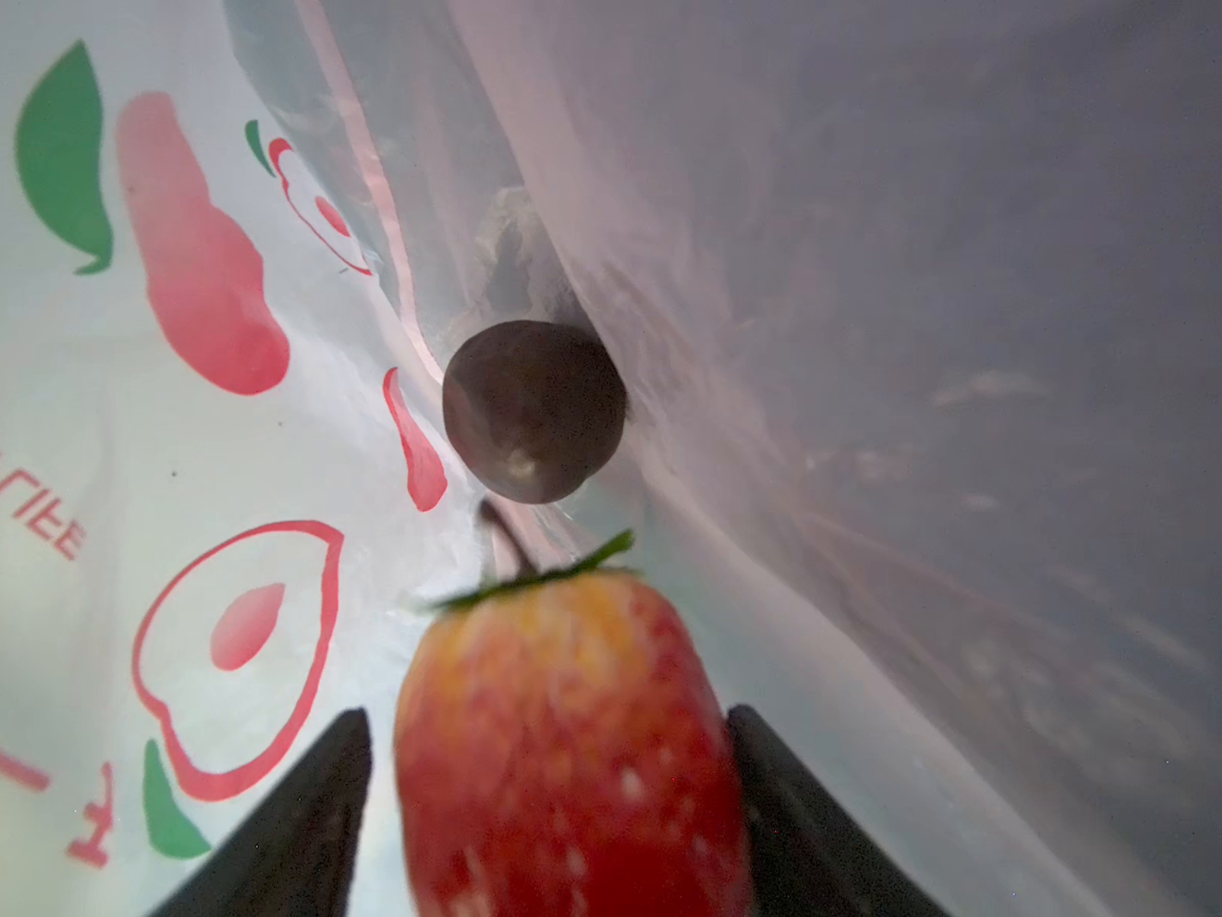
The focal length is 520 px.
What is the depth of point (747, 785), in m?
0.079
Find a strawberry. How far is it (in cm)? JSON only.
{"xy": [564, 769], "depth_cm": 7.5}
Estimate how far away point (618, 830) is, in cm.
7.1
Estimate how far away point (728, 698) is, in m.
0.181
